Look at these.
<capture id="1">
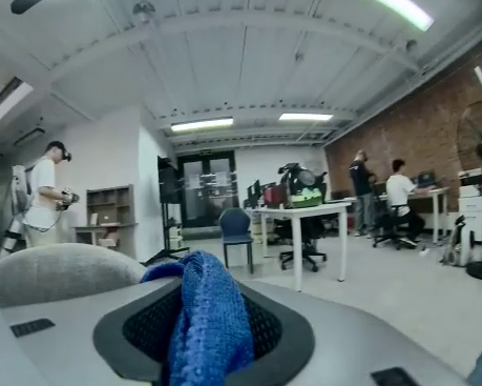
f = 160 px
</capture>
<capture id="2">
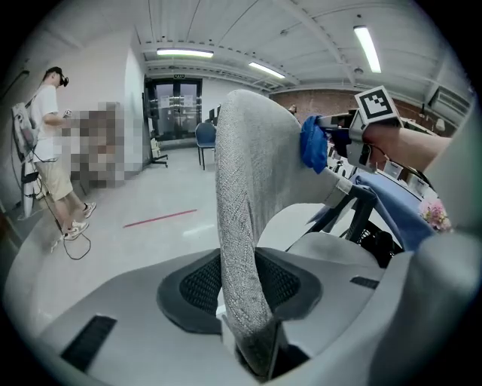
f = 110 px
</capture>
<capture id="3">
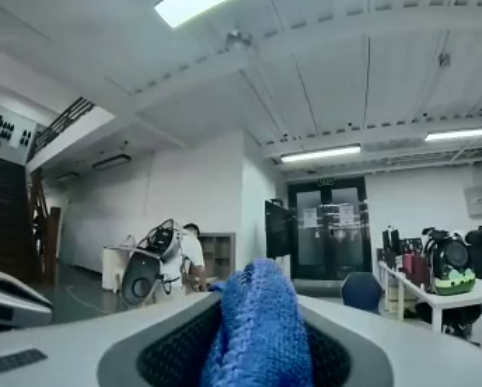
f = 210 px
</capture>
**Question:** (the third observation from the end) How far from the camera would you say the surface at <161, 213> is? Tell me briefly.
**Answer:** Roughly 9.7 feet from the viewpoint.

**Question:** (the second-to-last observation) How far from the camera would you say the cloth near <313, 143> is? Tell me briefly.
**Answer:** That's 0.8 feet.

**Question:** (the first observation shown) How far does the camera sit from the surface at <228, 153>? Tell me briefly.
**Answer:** Close to 16.5 feet.

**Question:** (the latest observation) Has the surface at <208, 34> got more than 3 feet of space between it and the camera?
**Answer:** yes

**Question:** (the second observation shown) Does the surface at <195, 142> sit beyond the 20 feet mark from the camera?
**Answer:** no

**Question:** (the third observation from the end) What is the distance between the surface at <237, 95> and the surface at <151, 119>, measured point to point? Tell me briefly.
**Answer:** Straight line: 6.0 feet.

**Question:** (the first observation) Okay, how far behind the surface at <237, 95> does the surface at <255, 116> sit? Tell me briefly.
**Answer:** It's 1.6 feet deeper.

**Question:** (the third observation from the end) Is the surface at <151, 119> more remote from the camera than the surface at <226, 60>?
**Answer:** yes

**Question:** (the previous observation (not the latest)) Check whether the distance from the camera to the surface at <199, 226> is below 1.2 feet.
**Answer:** no

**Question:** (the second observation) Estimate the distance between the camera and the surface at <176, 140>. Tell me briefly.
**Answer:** 13.0 feet from the camera.

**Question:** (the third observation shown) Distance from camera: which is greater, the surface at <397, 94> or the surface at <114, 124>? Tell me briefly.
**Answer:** That would be the surface at <114, 124>.

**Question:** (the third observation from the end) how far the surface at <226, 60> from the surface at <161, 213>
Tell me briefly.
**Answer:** About 9.8 feet, straight-line.

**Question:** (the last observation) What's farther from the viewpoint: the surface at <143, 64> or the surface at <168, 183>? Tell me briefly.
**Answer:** It's the surface at <168, 183>.

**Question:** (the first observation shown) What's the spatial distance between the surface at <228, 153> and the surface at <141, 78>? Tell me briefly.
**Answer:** Around 11.2 feet.

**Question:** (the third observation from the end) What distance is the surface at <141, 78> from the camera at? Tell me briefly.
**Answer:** Looks like 6.1 feet.

